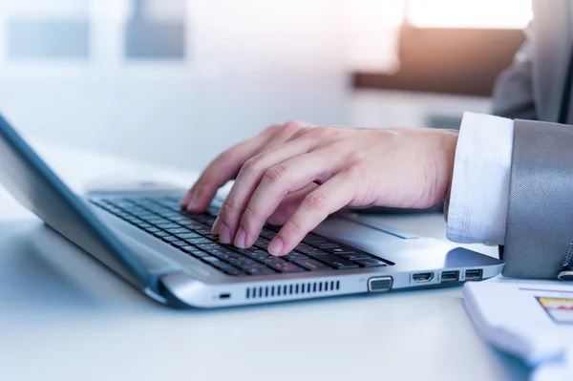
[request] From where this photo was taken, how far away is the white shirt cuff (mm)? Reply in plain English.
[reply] Approximately 843 mm.
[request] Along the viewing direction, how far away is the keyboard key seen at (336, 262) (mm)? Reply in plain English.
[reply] It's 747 mm away.
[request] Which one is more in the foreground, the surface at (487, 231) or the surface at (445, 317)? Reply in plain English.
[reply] The surface at (445, 317), it seems.
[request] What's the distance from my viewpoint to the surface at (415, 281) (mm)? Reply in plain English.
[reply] That's 748 mm.
